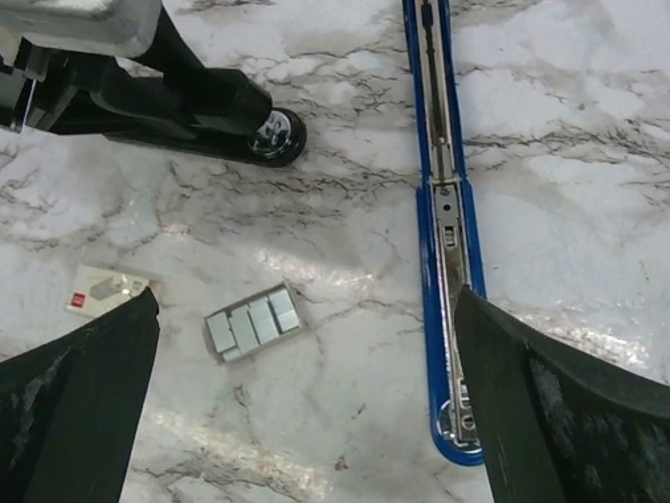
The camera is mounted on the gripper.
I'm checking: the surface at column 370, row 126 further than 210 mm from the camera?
yes

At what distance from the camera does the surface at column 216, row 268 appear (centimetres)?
About 32.4 cm from the camera.

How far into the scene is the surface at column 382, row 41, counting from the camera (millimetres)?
Somewhere near 333 mm.

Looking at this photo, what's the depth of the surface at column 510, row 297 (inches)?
Looks like 11.2 in.

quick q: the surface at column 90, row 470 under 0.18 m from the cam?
yes

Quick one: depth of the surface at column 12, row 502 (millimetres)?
Estimated at 81 mm.

